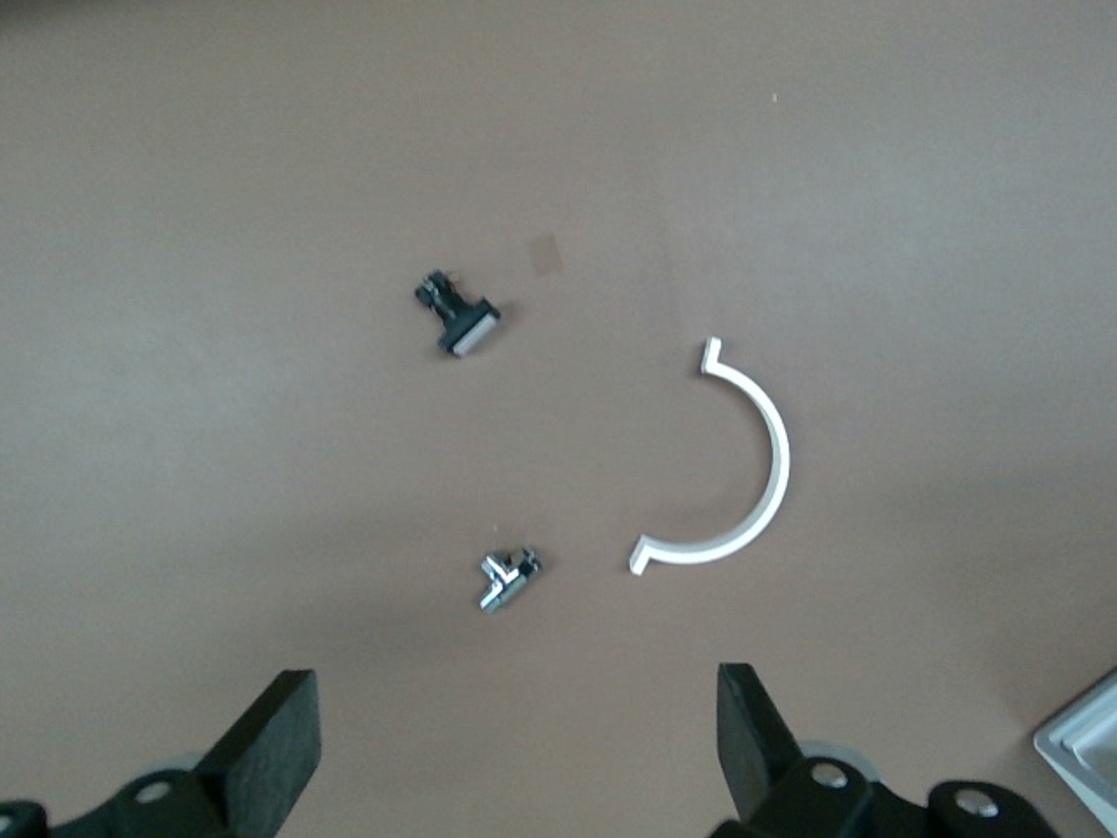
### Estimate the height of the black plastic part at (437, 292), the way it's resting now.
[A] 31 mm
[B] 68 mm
A

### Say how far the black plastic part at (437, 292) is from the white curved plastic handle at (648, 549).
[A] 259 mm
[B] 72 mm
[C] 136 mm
A

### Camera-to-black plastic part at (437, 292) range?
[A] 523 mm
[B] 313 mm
A

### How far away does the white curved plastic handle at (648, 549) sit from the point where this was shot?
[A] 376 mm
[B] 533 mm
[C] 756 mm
B

